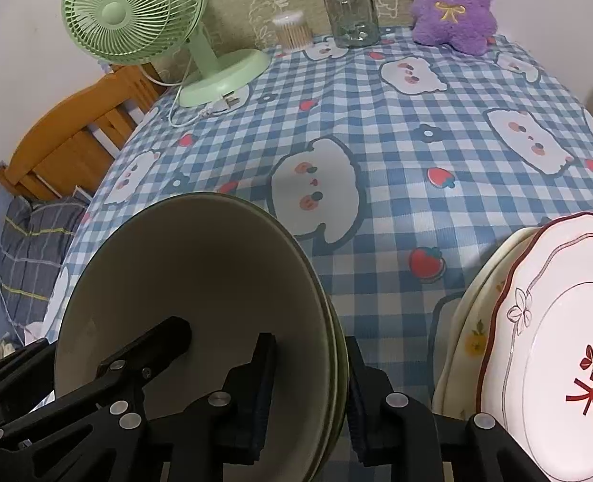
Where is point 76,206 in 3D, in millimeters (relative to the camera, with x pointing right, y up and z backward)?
(-730, 135, -769)

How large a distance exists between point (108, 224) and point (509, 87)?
1.739ft

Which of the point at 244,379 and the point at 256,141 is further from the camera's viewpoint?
the point at 256,141

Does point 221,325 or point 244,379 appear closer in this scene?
point 244,379

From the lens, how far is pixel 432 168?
0.713 feet

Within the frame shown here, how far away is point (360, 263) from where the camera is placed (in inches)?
7.56

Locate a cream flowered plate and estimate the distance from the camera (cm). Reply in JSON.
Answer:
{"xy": [472, 338], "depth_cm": 11.0}

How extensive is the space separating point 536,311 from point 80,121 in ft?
3.01

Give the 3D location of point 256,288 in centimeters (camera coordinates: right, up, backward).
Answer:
(-1.6, -1.9, -11.5)

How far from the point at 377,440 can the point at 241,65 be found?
0.50m

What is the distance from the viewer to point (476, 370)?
0.327 feet

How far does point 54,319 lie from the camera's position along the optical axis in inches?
10.22

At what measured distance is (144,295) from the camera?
0.413 feet

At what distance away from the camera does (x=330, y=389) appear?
6.8 cm

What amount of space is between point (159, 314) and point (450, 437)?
0.13 meters

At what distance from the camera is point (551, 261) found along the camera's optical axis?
0.10 meters

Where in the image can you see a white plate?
(591, 371)

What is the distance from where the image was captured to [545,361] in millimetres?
98

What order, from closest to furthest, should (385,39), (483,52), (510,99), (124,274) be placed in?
(124,274)
(510,99)
(483,52)
(385,39)
